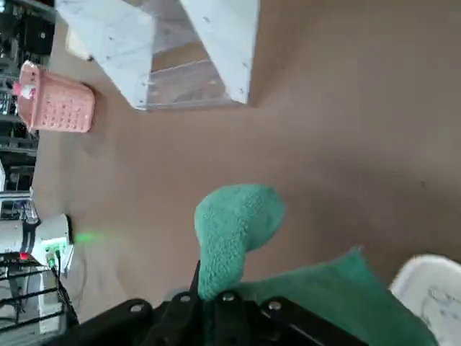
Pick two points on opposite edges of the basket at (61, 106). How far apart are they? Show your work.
True span ≈ 17.3 cm
Edge pixels: (55, 130), (57, 75)
Span in the image = √((57 − 55)² + (130 − 75)²) = 55 px
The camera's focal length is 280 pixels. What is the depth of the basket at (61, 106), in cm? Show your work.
Depth = focal length × true span ÷ span in the image = 280 × 17.3 ÷ 55 = 88.1 cm
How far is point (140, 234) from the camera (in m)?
0.710
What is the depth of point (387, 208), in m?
0.327
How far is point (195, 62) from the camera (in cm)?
58.9
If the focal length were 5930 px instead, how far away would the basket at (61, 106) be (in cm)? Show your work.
Depth = focal length × true span ÷ span in the image = 5930 × 17.3 ÷ 55 = 1865.3 cm
